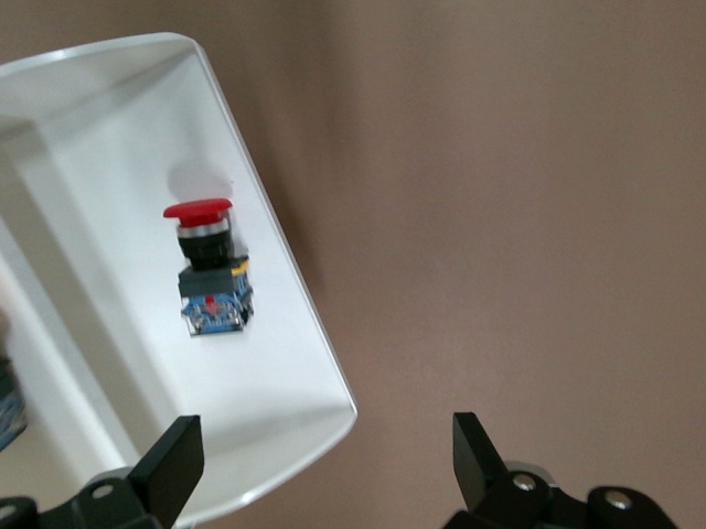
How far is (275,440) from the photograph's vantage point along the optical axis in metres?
0.278

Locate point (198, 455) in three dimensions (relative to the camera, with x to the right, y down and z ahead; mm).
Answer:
(-54, 65, 146)

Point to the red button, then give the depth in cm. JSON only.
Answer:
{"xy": [206, 265], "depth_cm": 24.5}

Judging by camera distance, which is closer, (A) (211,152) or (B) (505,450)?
(A) (211,152)

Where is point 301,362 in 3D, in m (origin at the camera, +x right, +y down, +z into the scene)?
(-0.036, 0.063, 0.282)

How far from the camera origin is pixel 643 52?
0.376 meters

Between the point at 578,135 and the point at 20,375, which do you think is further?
the point at 578,135

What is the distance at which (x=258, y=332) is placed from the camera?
0.279m

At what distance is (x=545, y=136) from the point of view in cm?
39.3

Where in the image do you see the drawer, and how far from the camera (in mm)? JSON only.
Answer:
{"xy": [276, 254], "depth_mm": 268}

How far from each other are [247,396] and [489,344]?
25.6 centimetres

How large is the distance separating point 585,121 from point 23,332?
44.8 cm

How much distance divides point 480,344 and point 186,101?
13.49 inches

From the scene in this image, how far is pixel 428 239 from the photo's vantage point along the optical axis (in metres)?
0.416

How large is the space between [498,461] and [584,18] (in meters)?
0.408

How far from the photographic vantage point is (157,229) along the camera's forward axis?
0.268 m

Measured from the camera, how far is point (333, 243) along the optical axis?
1.377 ft

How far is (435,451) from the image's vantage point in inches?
18.20

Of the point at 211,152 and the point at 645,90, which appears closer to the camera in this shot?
the point at 211,152
